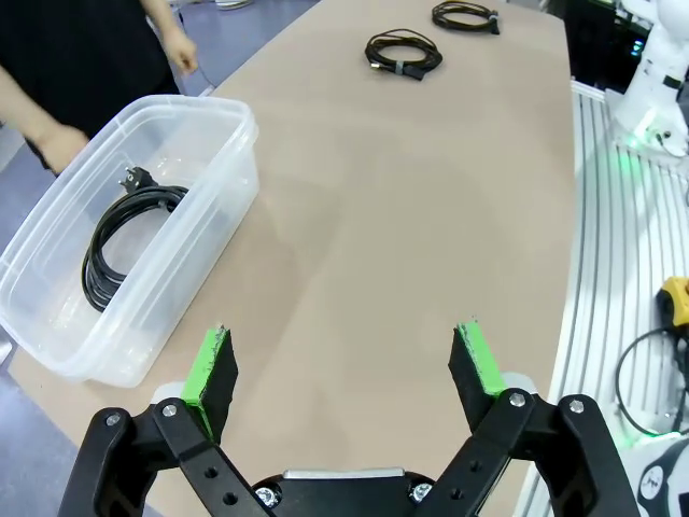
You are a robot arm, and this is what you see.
| camera-to-spot at pixel column 587, row 287 distance | 53 centimeters |
| closer: the spot at pixel column 629, row 30 or the spot at pixel column 482, row 293 | the spot at pixel column 482, row 293 |
| the spot at pixel column 92, row 284 distance to camera | 39 centimeters |
| estimated depth of the spot at pixel column 333, row 487 | 7 centimeters |
| camera-to-spot at pixel column 582, row 279 distance | 54 centimeters |
| camera range to the spot at pixel column 551, row 371 | 33 centimeters |
